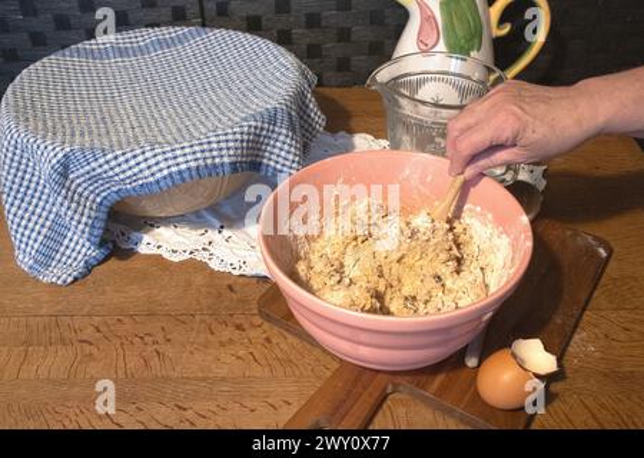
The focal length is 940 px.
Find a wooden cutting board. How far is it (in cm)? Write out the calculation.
Position in the image: (451, 378)
Edges: (285, 427), (608, 258)
Apparent size = sqrt((608 - 285)^2 + (427 - 258)^2) = 365 px
True size: about 31.3 cm
Distance from the camera = focal length * true size / apparent size = 940 * 31.3 / 365 = 80.6 cm
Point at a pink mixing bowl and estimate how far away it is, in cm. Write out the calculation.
Position in the image: (379, 328)
Edges: (262, 254), (525, 268)
Apparent size = sqrt((525 - 262)^2 + (268 - 254)^2) = 263 px
True size: about 20.6 cm
Distance from the camera = focal length * true size / apparent size = 940 * 20.6 / 263 = 73.6 cm
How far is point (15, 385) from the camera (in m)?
0.764
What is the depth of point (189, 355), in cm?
78.7
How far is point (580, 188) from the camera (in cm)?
95.1
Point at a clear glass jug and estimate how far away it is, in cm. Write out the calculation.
Position in the image: (432, 99)
Edges: (372, 73), (517, 168)
Apparent size = sqrt((517 - 372)^2 + (168 - 73)^2) = 173 px
True size: about 17.2 cm
Distance from the camera = focal length * true size / apparent size = 940 * 17.2 / 173 = 93.5 cm
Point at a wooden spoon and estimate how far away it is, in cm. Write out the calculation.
Position in the image: (448, 199)
Edges: (437, 219), (462, 175)
Apparent size = sqrt((462 - 437)^2 + (219 - 175)^2) = 51 px
True size: about 4.4 cm
Distance from the camera = focal length * true size / apparent size = 940 * 4.4 / 51 = 81.1 cm
